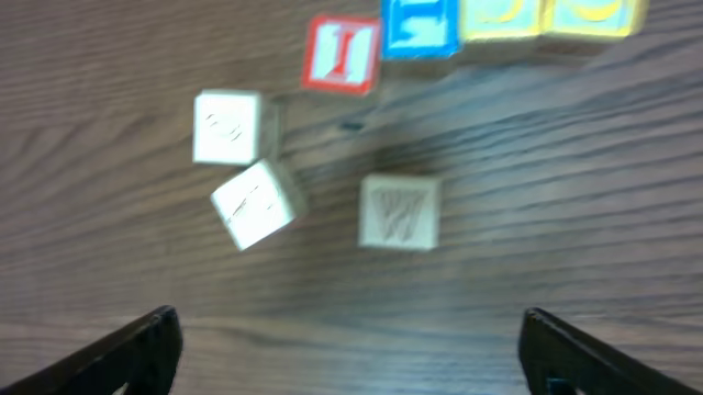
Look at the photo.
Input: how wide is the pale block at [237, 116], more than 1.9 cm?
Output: yes
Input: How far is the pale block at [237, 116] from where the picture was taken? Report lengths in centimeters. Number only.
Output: 15.9
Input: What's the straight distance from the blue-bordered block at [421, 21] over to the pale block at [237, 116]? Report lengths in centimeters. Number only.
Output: 8.7
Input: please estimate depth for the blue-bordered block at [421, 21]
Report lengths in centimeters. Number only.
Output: 13.9
